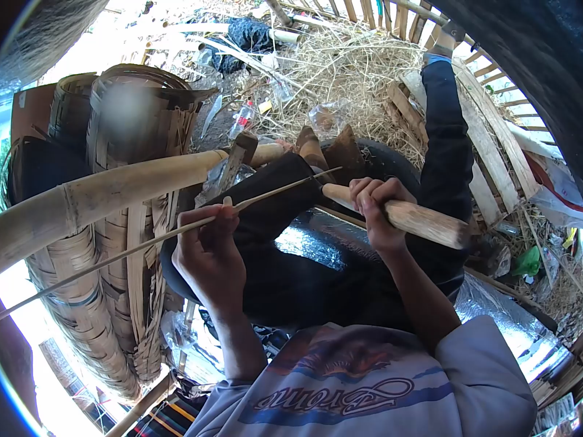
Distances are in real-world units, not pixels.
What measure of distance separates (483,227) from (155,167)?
921 mm

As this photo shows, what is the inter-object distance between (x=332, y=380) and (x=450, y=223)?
8.77 inches

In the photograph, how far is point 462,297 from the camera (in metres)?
0.449

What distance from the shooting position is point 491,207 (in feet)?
1.677

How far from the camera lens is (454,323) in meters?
0.266

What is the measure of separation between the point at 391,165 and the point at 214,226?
564 mm

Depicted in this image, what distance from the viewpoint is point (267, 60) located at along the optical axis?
98.7 centimetres

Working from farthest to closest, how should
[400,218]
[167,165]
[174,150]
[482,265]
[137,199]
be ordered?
[482,265] → [174,150] → [167,165] → [137,199] → [400,218]

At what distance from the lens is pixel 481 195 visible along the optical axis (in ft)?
1.713

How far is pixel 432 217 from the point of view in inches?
7.47

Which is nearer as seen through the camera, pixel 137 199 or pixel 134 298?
pixel 137 199

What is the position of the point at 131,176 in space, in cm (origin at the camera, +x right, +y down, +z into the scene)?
(-29.9, -7.6, 33.2)

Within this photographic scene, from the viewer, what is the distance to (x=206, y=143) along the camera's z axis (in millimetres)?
1213

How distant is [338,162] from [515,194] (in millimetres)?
652

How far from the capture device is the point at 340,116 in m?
0.858

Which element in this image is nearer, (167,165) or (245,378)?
(245,378)

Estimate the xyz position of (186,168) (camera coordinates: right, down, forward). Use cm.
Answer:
(-23.6, -11.0, 45.2)

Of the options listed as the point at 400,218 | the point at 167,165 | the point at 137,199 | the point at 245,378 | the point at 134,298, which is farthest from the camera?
the point at 134,298

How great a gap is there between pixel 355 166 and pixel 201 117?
3.479 feet

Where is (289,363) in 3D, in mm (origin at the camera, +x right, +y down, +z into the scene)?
(-7, 209, 272)

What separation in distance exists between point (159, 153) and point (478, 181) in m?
0.917

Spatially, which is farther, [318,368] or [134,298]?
[134,298]

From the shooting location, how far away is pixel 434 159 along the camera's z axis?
41.6cm
